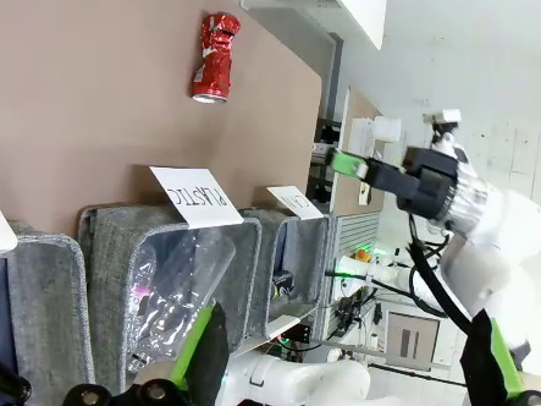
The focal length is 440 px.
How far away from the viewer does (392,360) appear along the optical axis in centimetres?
268.4

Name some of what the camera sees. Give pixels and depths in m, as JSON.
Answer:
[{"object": "red can", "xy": [214, 58], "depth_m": 0.617}]

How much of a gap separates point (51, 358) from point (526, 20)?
3.160 m

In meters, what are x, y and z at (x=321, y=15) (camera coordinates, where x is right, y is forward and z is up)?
(0.363, 3.123, 1.413)

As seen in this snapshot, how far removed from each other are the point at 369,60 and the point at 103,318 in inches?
144.02

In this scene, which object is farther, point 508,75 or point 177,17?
point 508,75

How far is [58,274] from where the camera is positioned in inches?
15.61

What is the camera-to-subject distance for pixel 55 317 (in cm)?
40.8

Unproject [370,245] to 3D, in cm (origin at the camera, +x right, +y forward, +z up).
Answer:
(63.1, 274.5, -26.6)

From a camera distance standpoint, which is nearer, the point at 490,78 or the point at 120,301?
the point at 120,301

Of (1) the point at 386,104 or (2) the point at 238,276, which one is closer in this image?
(2) the point at 238,276

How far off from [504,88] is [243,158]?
3.179 metres

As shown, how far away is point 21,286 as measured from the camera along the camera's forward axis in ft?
1.312

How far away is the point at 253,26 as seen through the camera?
2.483ft

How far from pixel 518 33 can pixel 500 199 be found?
2914 millimetres

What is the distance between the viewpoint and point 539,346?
303.1 centimetres

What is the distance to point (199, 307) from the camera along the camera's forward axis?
71.9 centimetres

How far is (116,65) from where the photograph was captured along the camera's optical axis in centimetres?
49.5
